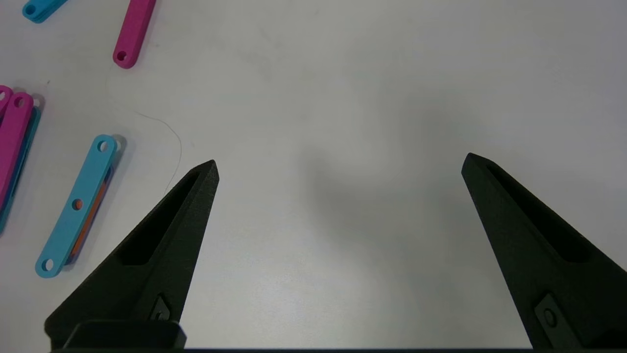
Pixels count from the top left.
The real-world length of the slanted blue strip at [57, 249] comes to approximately 11.8 cm.
